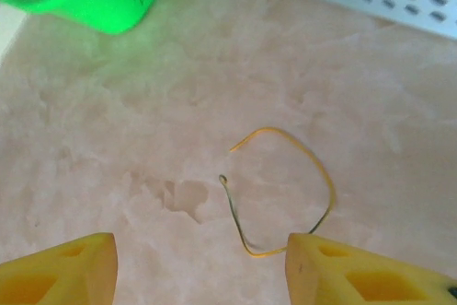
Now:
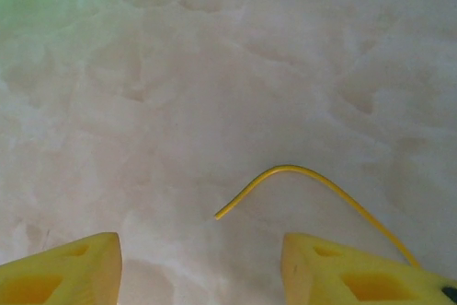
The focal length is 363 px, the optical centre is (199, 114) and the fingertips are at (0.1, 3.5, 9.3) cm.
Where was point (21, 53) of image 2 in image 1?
[131, 87]
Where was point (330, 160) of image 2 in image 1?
[284, 124]
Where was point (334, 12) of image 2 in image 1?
[288, 60]
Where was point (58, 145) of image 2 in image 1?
[150, 130]
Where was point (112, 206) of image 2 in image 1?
[178, 157]
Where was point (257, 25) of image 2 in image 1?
[253, 67]
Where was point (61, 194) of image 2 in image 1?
[151, 155]
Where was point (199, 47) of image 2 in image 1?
[225, 79]
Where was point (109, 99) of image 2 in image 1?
[179, 106]
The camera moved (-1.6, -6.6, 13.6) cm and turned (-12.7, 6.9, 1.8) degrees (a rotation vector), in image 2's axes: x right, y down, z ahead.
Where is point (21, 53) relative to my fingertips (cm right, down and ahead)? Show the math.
In image 1: (131, 87)
Lens distortion: small
Corrected for the turn = (131, 87) rotated by (12.7, -6.9, -1.8) degrees = (78, 4)
Disparity in x = 78 − 21 = 57 px
Pixels from centre = 78 − 199 = -121 px
Depth = (focal length × move right − pixels from centre × move ahead) ÷ disparity = (363 × (-1.6) − (-121) × 13.6) ÷ 57 = (-580.8 − (-1645.6)) ÷ 57 = 1064.8 ÷ 57 = 18.7 cm
Right of the camera = (x − centre x) × depth ÷ focal length = (21 − 199) × 18.7 ÷ 363 = -9.2 cm
Down from the camera = (y − centre y) × depth ÷ focal length = (53 − 114) × 18.7 ÷ 363 = -3.1 cm
Offset = (right, down, depth) − fingertips = (-9.2, -3.1, 18.7) − (0.1, 3.5, 9.3) = (-9.3, -6.6, 9.4) cm
Between the fingers? no
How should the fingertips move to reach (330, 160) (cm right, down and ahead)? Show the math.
In image 1: (284, 124)
Lens distortion: small
Corrected for the turn = (284, 124) rotated by (12.7, -6.9, -1.8) degrees = (239, 41)
Disparity in y = 41 − 160 = -119 px
Pixels from centre = 41 − 114 = -73 px
Depth = (focal length × move down − pixels from centre × move ahead) ÷ disparity = (363 × (-6.6) − (-73) × 13.6) ÷ (-119) = (-2395.8 − (-992.8)) ÷ (-119) = -1403 ÷ (-119) = 11.8 cm
Right of the camera = (x − centre x) × depth ÷ focal length = (330 − 199) × 11.8 ÷ 363 = 4.3 cm
Down from the camera = (y − centre y) × depth ÷ focal length = (160 − 114) × 11.8 ÷ 363 = 1.5 cm
Offset = (right, down, depth) − fingertips = (4.3, 1.5, 11.8) − (0.1, 3.5, 9.3) = (4.2, -2.0, 2.5) cm
Between the fingers? no
